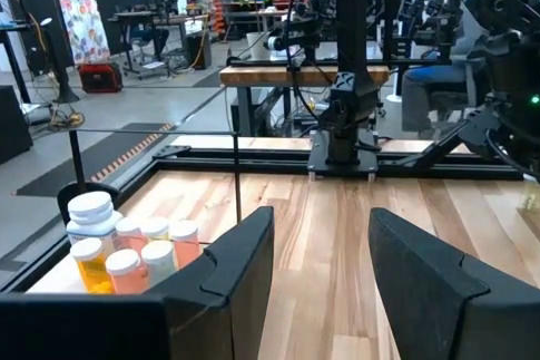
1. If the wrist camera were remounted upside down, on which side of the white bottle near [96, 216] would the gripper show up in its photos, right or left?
Left.
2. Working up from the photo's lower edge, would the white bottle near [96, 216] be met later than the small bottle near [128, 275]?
Yes.
